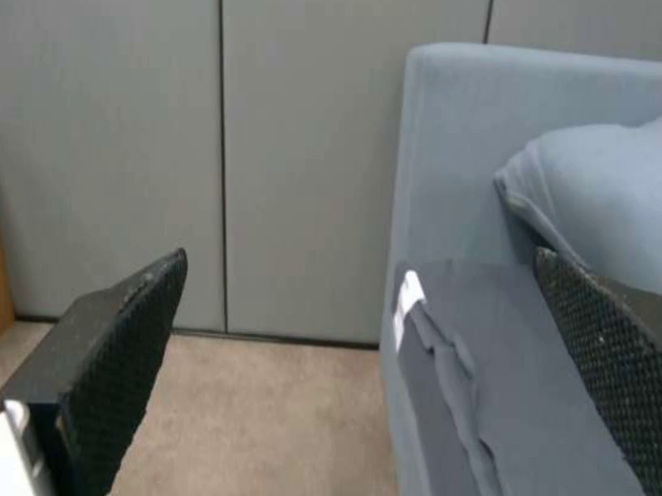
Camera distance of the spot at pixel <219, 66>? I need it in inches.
33.0in.
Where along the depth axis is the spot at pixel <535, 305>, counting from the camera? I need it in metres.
0.516m.
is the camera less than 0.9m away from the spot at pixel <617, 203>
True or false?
True.
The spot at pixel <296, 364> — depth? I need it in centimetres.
93.8cm.
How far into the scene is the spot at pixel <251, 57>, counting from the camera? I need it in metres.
0.829m.
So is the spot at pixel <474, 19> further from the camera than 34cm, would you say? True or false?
True.
